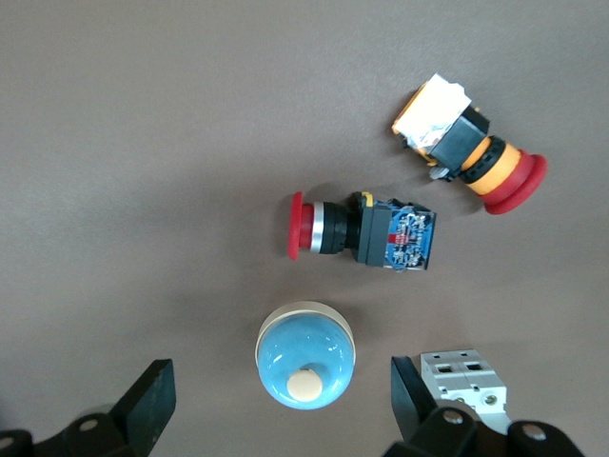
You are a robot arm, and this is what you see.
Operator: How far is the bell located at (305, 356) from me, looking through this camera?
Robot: Roughly 20.7 cm.
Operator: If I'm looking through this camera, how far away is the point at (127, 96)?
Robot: Roughly 21.1 cm.
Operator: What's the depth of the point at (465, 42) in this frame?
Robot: Roughly 20.0 cm.
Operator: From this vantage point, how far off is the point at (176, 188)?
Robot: Roughly 22.2 cm.
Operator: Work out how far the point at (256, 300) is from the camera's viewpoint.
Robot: Roughly 23.8 cm.
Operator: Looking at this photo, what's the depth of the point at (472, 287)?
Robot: Roughly 23.2 cm.
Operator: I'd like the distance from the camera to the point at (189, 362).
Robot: Roughly 25.0 cm.
